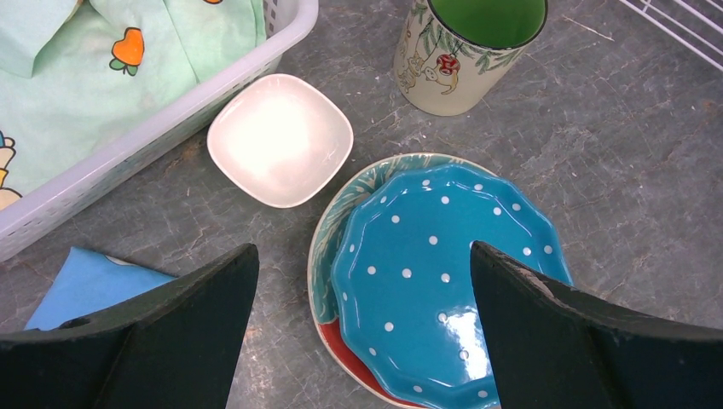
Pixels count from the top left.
I'm about to grab the small white square bowl. How wide is it? Use millimetres. Answer in a sentence.
My estimate is 104 millimeters.
Estimate the real-world distance between the folded blue cloth seen at (94, 285) and the blue white-dotted plate seen at (443, 273). Use millimetres. Tell me briefly.
roughly 275 millimeters
Guess how far the small white square bowl is from the lens. Use millimetres. Tell me briefly.
Looks like 319 millimeters.
